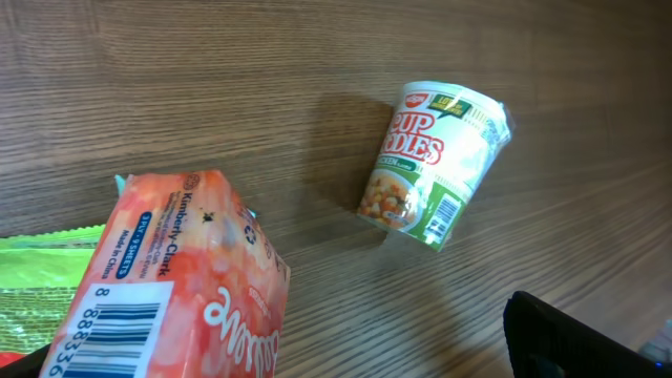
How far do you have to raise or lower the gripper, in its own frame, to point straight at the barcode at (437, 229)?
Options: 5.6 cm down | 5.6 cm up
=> 5.6 cm down
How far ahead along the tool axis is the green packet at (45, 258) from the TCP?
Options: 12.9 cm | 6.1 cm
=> 6.1 cm
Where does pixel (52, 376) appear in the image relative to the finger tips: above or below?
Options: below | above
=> below
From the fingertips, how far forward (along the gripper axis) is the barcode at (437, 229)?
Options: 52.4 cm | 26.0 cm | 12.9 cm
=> 12.9 cm
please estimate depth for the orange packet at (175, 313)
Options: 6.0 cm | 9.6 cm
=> 6.0 cm
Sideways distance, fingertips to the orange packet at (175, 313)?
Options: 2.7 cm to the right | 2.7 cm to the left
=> 2.7 cm to the left
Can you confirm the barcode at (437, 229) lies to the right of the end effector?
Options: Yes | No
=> Yes
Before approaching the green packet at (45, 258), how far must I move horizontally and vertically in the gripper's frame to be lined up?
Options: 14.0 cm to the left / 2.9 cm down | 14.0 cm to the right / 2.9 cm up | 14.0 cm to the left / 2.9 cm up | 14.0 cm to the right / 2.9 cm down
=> 14.0 cm to the left / 2.9 cm down
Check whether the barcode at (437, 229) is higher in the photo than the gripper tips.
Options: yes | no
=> yes
